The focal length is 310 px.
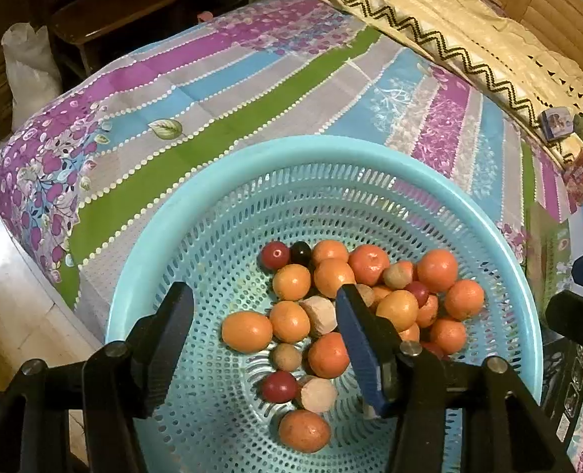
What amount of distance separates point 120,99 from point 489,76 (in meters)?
0.803

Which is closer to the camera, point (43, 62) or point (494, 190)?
point (494, 190)

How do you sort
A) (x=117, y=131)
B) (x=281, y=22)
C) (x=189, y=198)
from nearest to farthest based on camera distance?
(x=189, y=198) → (x=117, y=131) → (x=281, y=22)

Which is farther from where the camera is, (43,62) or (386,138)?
(43,62)

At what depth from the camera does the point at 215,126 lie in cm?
35.8

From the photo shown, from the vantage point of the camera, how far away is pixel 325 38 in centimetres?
52.8

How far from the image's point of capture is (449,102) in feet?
1.766

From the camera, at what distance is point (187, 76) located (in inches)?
15.63

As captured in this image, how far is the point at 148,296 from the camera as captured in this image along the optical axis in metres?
0.159

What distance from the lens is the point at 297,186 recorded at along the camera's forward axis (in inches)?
10.46

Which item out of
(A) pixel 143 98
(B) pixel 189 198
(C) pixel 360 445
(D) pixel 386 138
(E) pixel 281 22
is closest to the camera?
(B) pixel 189 198

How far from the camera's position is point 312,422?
0.203 m

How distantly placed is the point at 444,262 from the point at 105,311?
1.062ft

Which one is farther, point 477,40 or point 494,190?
point 477,40

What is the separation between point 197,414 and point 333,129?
1.212ft

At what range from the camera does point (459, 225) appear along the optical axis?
0.279m

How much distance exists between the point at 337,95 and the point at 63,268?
44.1 cm

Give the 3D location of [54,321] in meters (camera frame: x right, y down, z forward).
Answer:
(-0.652, 0.256, 0.647)

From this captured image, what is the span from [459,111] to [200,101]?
507mm

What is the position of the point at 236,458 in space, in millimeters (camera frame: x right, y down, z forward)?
(-39, 176, 193)

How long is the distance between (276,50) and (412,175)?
37.0 cm

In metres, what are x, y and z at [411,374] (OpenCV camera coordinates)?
(0.032, 0.037, 0.072)

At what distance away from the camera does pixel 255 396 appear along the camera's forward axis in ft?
0.780
